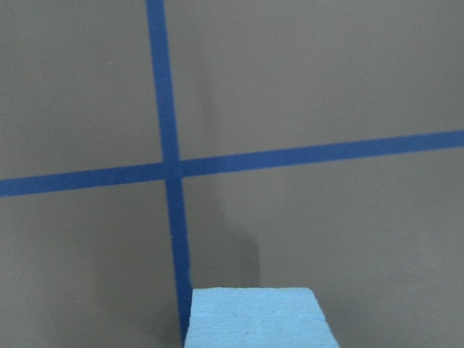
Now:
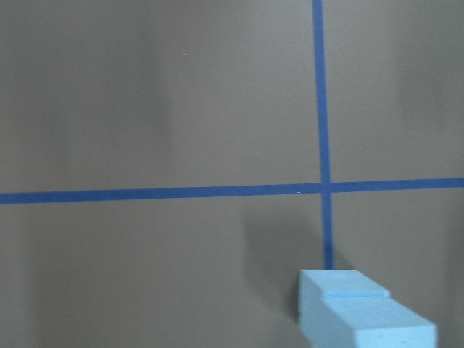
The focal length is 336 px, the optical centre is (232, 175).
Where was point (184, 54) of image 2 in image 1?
out of view
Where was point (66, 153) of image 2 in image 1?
[417, 78]
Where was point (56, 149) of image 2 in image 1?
[402, 73]
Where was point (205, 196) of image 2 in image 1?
out of view
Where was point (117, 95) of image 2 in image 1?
out of view
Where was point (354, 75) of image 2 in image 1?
out of view
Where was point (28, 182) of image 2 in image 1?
[366, 126]
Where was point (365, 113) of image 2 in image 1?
out of view
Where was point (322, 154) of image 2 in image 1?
out of view
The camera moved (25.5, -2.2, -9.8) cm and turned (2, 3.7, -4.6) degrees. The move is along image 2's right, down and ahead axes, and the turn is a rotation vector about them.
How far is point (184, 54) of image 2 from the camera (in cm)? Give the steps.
In image 1: out of view, so can't triangulate
Depth by eye ≈ 31.7 cm
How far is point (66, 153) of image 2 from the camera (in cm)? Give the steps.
In image 1: (417, 78)
Lens distortion: small
Without the rotation = (417, 78) rotated by (-2, -3.7, 4.6) degrees = (395, 107)
Disparity in x = 395 - 66 = 329 px
Pixels from centre = 395 - 232 = 163 px
Depth = (focal length * move right - pixels from centre * move ahead) / disparity = (336 * 25.5 - 163 * (-9.8)) / 329 = (8568 - (-1597.4)) / 329 = 10165.4 / 329 = 30.9 cm
